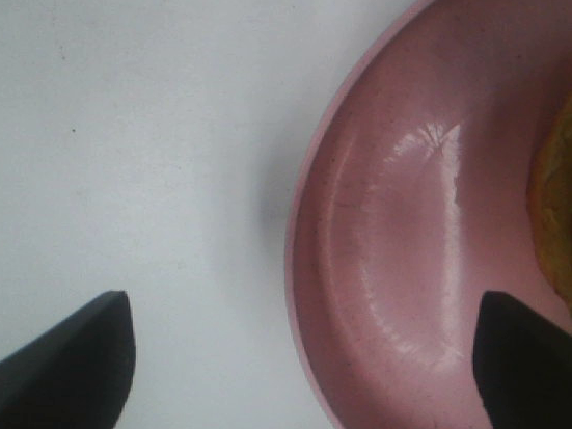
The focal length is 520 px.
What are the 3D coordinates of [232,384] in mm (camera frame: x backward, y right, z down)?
(-218, -22, 70)

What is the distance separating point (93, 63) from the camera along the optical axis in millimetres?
195

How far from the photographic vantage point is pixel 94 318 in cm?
10.2

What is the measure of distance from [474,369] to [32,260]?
170 mm

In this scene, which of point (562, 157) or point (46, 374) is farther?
point (562, 157)

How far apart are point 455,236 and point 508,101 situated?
5.4cm

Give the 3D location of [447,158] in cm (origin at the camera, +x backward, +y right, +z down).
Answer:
(-19.3, 6.1, -2.1)

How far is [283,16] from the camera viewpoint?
0.625 ft

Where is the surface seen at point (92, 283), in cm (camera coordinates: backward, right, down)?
(-21.1, -7.7, 2.7)

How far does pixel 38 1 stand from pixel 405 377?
0.200 meters

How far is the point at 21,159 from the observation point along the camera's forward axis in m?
0.202

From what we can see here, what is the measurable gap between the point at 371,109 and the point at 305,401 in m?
0.122

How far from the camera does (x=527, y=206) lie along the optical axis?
187 millimetres

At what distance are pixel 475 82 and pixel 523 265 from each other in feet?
0.240

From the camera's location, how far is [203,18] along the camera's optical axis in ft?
0.628

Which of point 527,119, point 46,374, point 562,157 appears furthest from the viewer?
point 527,119

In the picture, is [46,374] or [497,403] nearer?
[46,374]

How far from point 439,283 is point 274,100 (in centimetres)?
9.7

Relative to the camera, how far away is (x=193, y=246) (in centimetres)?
20.8

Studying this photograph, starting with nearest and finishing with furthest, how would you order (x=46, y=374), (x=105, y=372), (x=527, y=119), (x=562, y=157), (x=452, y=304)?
(x=46, y=374)
(x=105, y=372)
(x=562, y=157)
(x=527, y=119)
(x=452, y=304)

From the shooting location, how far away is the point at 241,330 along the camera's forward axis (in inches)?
8.42

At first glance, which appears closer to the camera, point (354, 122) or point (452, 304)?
point (354, 122)

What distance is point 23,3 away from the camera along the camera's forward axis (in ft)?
0.629
